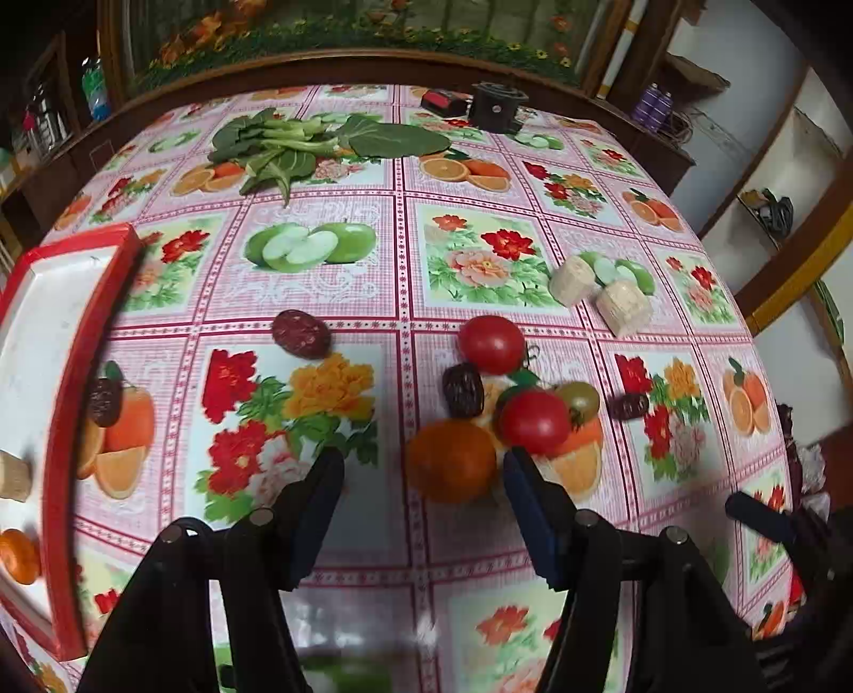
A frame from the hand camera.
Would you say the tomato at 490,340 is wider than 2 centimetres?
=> yes
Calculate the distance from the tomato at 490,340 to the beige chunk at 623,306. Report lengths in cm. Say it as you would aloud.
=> ten centimetres
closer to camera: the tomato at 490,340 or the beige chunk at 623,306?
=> the tomato
